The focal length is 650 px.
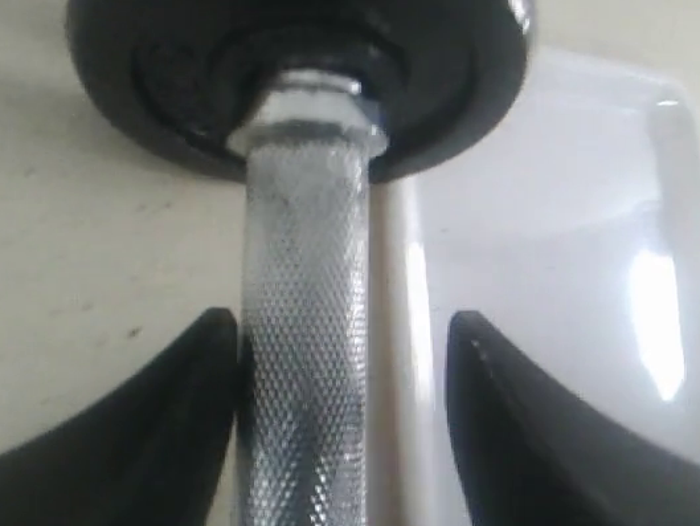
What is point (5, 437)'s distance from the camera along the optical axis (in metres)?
0.13

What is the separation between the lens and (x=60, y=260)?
13.4 centimetres

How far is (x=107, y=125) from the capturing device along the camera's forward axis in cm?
14.1

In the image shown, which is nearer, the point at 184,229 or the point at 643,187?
the point at 184,229

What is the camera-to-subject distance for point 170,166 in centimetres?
14.8

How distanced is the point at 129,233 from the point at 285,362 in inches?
2.50

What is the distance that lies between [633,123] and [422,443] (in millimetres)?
163

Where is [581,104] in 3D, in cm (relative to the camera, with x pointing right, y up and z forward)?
(8.8, 6.0, 24.2)

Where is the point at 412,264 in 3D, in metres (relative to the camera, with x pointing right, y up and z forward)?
(0.018, 0.000, 0.185)

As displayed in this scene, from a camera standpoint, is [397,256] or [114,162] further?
[397,256]

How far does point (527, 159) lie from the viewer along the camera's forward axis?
22.1 cm

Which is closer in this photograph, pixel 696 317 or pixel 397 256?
pixel 397 256

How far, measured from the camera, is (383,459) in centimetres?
17.0

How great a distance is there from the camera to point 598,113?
24.7 cm

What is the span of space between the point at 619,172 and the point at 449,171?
0.09m

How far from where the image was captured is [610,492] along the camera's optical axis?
64mm

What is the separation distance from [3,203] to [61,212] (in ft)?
0.03

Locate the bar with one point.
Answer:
[306,359]
